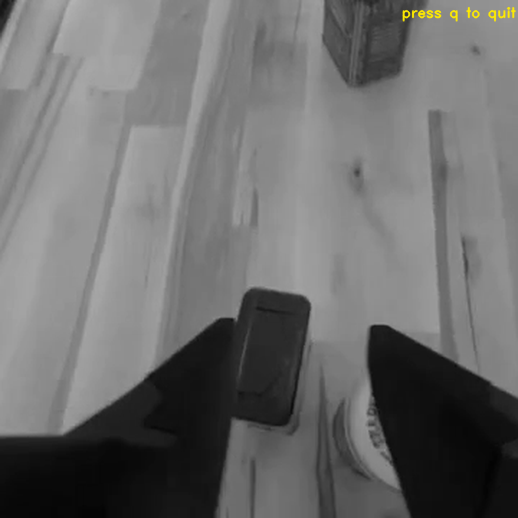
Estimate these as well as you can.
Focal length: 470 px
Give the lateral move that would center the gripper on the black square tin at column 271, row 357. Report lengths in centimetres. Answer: Left by 0.6cm
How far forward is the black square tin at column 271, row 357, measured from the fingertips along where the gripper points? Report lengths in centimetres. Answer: Approximately 7.7cm
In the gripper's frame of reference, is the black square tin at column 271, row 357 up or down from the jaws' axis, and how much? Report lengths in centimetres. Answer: Down by 5.2cm
